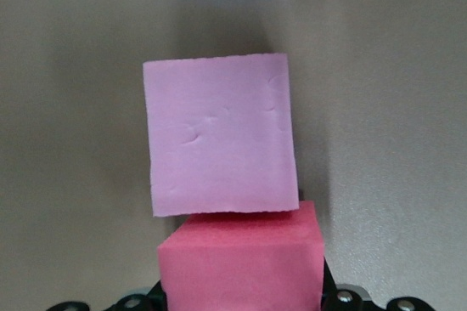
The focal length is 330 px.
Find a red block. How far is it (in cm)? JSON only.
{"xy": [242, 274], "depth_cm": 11.4}
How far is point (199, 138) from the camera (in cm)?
12.6
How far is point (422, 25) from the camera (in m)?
0.187
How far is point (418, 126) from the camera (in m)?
0.186
